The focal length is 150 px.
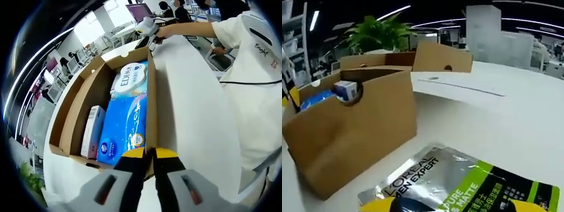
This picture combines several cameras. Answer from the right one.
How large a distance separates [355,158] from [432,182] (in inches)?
3.42

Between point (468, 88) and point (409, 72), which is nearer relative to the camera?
point (409, 72)

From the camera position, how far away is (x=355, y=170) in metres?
0.150

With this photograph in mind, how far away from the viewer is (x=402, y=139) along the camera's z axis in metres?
0.196

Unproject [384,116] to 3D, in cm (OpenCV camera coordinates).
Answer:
(-4.3, 1.0, 16.8)

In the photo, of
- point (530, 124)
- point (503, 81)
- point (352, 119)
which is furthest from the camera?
point (503, 81)

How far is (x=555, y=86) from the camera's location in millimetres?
446

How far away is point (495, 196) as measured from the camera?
103 mm

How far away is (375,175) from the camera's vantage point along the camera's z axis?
15.2 centimetres

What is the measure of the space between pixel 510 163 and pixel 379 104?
16.0 cm

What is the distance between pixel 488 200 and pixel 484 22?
5.815m

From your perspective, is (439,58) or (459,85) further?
(459,85)

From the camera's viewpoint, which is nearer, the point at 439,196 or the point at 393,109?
the point at 439,196

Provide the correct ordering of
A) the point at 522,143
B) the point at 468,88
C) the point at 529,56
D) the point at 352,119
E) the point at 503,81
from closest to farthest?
the point at 352,119 → the point at 522,143 → the point at 468,88 → the point at 503,81 → the point at 529,56

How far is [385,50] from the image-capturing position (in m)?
0.784

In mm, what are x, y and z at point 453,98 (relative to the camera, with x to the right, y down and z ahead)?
(68, -18, 340)

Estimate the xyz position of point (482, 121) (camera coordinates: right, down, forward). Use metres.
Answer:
(0.097, 0.024, 0.235)

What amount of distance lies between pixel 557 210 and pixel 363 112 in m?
0.215

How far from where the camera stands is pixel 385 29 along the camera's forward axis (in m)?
0.745

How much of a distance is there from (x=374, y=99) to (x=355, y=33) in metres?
0.815

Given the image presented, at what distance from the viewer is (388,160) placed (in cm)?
17.4

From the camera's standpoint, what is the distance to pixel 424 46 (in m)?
0.184

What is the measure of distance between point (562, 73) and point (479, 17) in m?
3.781
